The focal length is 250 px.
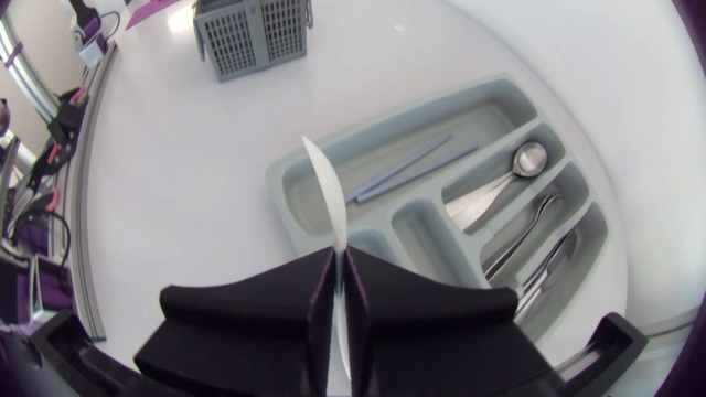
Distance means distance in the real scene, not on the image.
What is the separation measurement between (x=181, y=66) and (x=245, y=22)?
0.617 feet

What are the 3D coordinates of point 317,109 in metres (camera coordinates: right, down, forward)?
(-0.032, -0.094, 0.300)

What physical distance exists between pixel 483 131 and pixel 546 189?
12.3cm

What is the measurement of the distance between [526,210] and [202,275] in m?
0.364

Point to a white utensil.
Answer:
[327,193]

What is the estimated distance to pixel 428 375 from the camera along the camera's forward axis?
3.1cm

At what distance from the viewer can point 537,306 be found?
0.606 ft

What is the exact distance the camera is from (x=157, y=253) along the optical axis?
0.694 feet

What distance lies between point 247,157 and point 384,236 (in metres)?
0.173

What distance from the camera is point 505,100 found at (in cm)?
29.9

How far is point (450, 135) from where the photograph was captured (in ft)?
0.961

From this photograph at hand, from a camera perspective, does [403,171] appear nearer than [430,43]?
Yes

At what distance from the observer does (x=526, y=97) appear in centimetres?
26.5

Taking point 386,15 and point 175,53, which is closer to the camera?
point 175,53

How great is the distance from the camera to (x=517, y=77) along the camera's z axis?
0.380 m

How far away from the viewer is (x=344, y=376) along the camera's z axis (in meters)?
0.177

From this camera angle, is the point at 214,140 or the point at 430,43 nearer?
the point at 214,140

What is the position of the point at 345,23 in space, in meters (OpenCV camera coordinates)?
(0.006, -0.306, 0.402)
